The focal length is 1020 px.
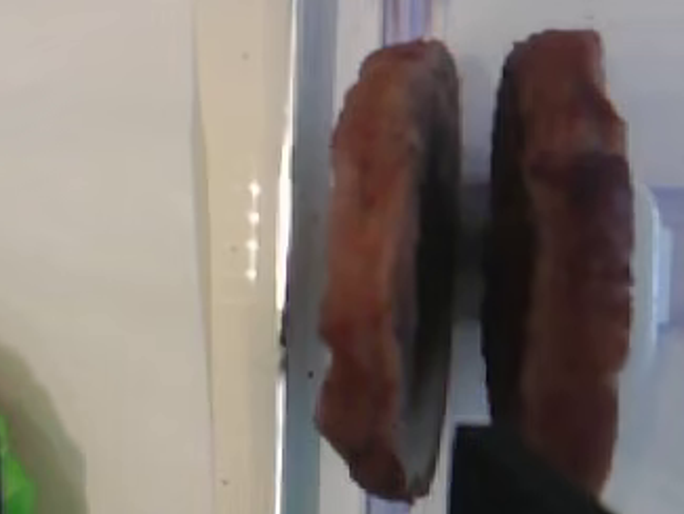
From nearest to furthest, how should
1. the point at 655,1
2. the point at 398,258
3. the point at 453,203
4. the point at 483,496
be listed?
the point at 483,496 < the point at 398,258 < the point at 453,203 < the point at 655,1

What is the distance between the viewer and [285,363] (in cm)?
26.1

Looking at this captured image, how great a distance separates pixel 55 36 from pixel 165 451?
11.0 centimetres

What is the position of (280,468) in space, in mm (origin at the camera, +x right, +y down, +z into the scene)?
(-16, 54, 263)

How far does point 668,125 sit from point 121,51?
13.3 cm

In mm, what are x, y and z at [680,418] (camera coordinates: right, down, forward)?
(81, 39, 261)

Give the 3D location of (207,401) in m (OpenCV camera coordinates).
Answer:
(-0.035, 0.037, 0.262)

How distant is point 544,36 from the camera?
194mm

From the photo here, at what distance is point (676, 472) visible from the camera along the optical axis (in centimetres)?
26.2

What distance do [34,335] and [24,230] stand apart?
0.091 ft

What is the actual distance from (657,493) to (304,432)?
0.286ft

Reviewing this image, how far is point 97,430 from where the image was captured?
26.3 cm

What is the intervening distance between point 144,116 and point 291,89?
38mm

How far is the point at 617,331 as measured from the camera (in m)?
0.164

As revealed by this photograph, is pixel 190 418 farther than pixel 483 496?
Yes

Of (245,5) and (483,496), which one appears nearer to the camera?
(483,496)

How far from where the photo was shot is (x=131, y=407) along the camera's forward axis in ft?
0.861

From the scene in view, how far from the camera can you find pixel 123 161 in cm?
25.8

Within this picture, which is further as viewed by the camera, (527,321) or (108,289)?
(108,289)

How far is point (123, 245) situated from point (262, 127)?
47 mm

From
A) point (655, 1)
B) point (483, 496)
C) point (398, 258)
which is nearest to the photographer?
point (483, 496)

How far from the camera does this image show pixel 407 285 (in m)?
0.173

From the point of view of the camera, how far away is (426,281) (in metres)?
0.183
